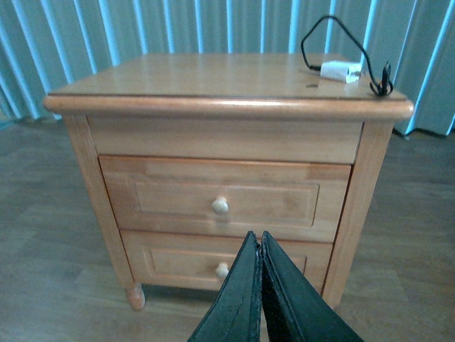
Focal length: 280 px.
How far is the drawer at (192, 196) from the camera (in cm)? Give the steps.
Actual size ≈ 36.8 cm
Edge pixels: (108, 192), (342, 204)
Size in pixels = √((342 − 108)² + (204 − 192)²) = 234 px
Depth = focal length × actual size ÷ size in pixels = 280 × 36.8 ÷ 234 = 44.0 cm
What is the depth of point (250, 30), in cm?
125.3
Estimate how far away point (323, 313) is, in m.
0.063
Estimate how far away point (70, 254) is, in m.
0.790
